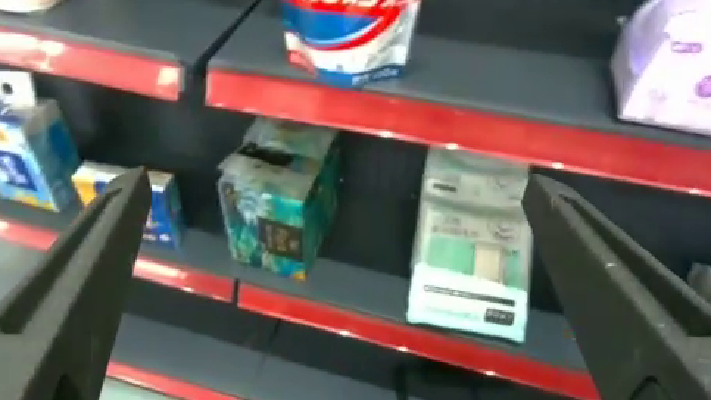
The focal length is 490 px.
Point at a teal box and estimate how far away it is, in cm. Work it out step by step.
Pixel: (18, 137)
Endpoints: (2, 101), (50, 209)
Apparent size = √((50 - 2)² + (209 - 101)²) = 118 px
True size ≈ 18.8 cm
Distance = focal length × true size / apparent size = 490 × 18.8 / 118 = 78.1 cm
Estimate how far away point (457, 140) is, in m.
0.47
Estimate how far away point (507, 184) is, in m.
0.79
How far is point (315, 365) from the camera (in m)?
1.03
